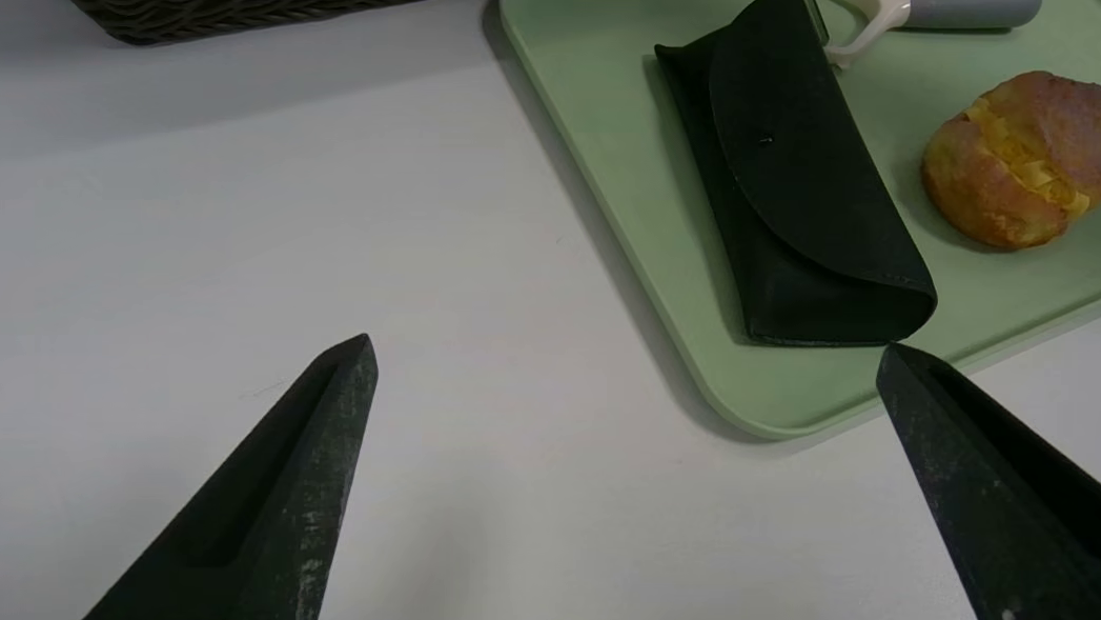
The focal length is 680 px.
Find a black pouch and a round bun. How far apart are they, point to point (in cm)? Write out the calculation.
Black pouch: at (822, 254), depth ≈ 25.7 cm
Round bun: at (1023, 154), depth ≈ 28.5 cm
Gap in the image plane ≈ 10.8 cm
Depth gap = 28.5 - 25.7 = 2.8 cm
Straight-line distance = sqrt(gap in the image plane^2 + depth gap^2) = sqrt(10.8^2 + 2.8^2) = 11.2 cm
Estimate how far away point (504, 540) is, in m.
0.23
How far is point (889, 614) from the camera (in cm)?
24.2
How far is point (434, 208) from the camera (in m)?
0.28
